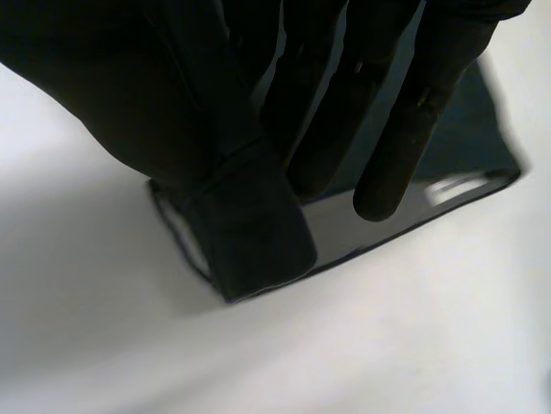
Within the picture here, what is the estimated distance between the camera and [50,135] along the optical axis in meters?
0.18

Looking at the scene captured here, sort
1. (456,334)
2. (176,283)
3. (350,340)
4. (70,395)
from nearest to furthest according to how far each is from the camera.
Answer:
1. (70,395)
2. (176,283)
3. (350,340)
4. (456,334)

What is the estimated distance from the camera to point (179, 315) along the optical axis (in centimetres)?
18.9

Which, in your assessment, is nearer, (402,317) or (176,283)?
(176,283)

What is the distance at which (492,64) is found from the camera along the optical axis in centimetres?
40.4

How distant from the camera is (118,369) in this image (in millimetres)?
170

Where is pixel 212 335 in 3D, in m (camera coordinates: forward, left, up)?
(0.194, 0.033, -0.066)

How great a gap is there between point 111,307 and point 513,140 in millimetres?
400

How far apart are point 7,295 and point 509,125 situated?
44.0cm

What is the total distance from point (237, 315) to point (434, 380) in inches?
6.09

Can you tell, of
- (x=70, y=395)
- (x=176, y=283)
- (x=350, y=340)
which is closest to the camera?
(x=70, y=395)

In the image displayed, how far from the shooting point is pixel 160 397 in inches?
6.90

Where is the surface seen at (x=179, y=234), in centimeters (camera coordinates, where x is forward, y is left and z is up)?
(19.9, 5.1, -1.5)

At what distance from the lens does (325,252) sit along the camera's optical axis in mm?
243

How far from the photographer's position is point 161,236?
0.19m

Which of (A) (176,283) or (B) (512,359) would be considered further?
(B) (512,359)

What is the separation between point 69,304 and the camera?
16.6 cm

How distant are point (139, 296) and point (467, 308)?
247mm

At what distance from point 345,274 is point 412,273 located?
0.200ft

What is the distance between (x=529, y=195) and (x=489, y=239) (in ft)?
0.29

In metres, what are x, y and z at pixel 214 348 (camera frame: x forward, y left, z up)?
(0.194, 0.031, -0.073)

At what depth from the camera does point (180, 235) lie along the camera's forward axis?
0.653ft

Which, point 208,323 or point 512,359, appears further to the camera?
point 512,359
